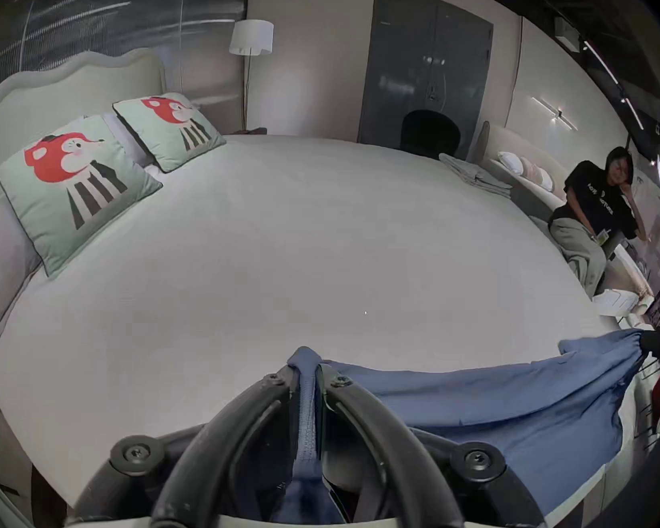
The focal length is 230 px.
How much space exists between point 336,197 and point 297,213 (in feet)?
0.404

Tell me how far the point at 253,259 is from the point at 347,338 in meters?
0.194

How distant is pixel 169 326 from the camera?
0.241 metres

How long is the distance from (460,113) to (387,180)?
2.582 meters

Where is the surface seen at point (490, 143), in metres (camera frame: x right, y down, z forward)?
(1.975, -1.473, 2.090)

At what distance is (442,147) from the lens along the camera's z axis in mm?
1572

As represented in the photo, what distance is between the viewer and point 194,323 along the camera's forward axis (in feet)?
0.826

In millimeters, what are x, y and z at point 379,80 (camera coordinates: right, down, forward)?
(600, -2068, 1993)

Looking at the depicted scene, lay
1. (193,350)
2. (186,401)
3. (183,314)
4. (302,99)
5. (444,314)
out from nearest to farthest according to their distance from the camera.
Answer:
(186,401) → (193,350) → (183,314) → (444,314) → (302,99)

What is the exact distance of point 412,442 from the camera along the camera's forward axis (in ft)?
0.169

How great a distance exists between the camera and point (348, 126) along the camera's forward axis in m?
2.383

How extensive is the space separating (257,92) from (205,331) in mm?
2854

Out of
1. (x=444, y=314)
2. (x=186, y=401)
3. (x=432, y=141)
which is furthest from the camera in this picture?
(x=432, y=141)

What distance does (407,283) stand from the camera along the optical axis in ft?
1.154

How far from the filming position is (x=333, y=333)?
0.891 ft

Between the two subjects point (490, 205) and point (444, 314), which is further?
point (490, 205)

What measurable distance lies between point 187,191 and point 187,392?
533mm

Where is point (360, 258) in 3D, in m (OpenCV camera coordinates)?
(0.051, -0.009, 0.381)

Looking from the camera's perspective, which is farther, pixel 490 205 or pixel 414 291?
pixel 490 205

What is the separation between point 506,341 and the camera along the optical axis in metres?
0.282

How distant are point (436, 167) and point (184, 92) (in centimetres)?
179.2

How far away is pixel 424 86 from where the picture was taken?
198.0cm

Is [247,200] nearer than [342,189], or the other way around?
[247,200]
